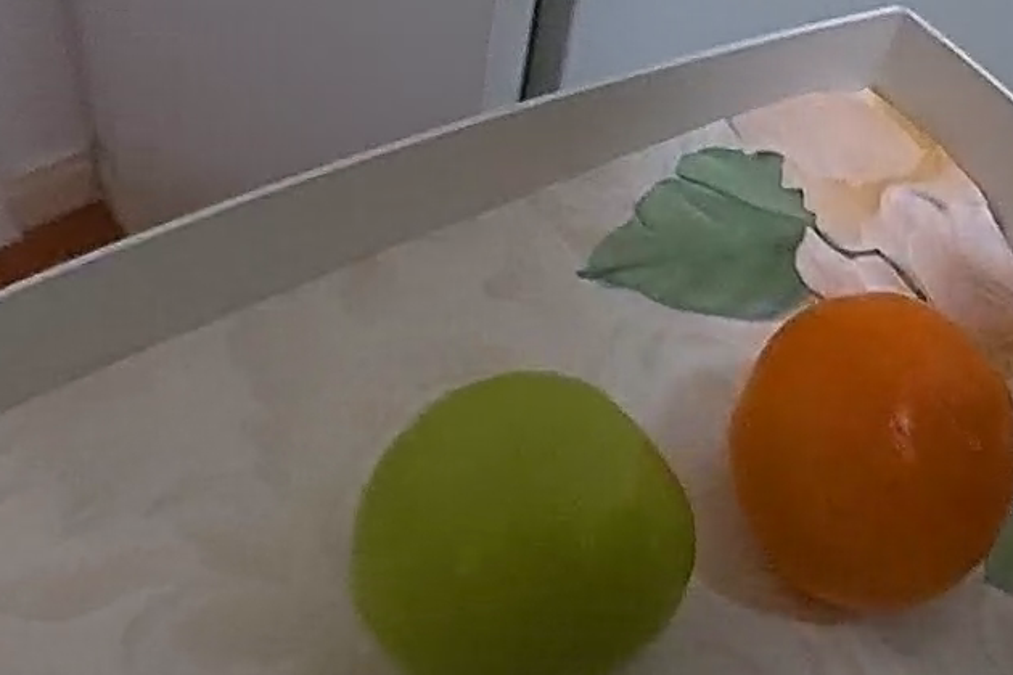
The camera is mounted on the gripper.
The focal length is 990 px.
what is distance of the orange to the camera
Around 15.4 centimetres.
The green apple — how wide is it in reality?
Best guess: 5.3 centimetres.
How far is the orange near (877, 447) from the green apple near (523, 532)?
I'd say 6.4 centimetres.
